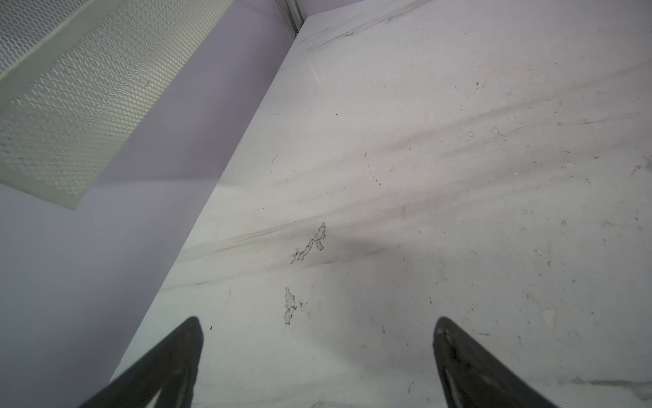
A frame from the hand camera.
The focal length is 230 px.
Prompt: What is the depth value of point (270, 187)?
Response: 28.0 cm.

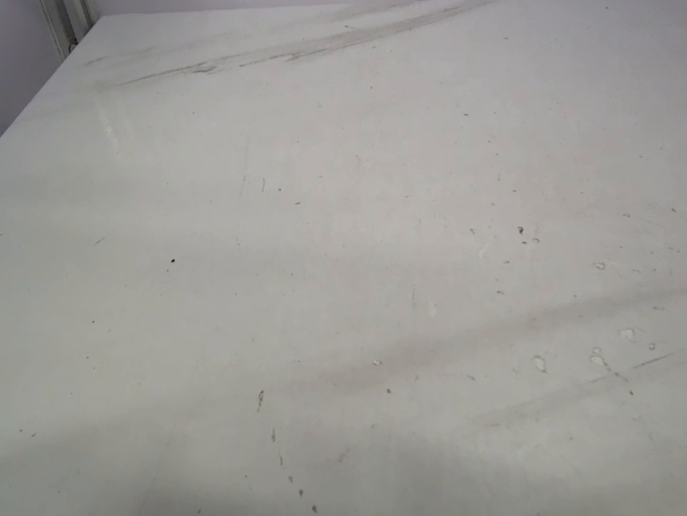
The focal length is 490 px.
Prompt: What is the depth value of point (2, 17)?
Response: 34.6 cm.

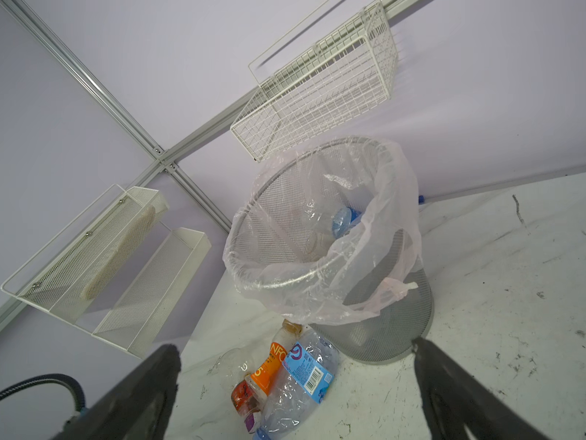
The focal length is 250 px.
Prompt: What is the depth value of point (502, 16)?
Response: 35.5 cm.

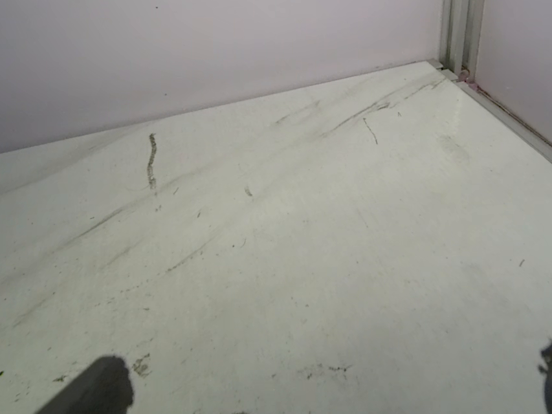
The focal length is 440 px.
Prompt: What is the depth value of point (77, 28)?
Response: 37.4 cm.

